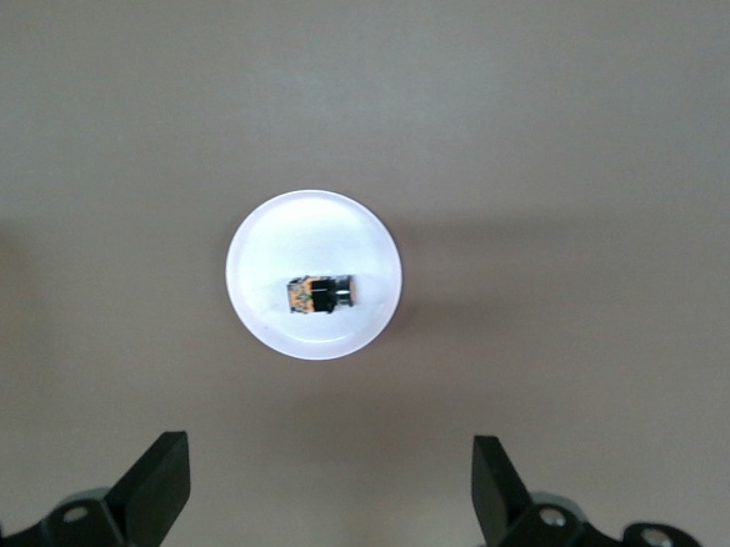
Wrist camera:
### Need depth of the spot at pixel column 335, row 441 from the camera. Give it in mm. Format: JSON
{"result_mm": 569}

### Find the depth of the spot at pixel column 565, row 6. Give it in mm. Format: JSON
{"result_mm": 453}

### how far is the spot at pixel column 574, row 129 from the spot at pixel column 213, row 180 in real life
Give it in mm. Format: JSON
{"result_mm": 372}

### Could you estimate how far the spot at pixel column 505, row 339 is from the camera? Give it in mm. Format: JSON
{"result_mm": 528}

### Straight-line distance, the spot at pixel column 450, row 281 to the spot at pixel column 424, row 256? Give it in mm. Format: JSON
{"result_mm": 39}

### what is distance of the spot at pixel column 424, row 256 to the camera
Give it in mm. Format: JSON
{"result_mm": 514}

